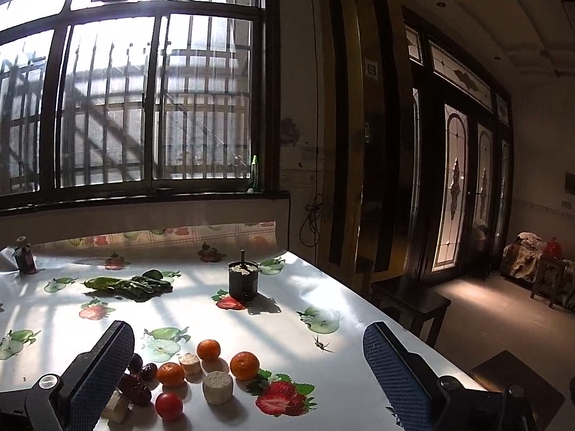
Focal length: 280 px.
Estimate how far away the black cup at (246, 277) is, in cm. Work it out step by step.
True size ≈ 5.7 cm
Opposite edges: (228, 277), (258, 277)
Apparent size = 258 - 228 = 30 px
Depth = focal length × true size / apparent size = 280 × 5.7 / 30 = 53.2 cm
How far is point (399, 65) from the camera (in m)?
1.159
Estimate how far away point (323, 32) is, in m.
1.319
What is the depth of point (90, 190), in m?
1.327
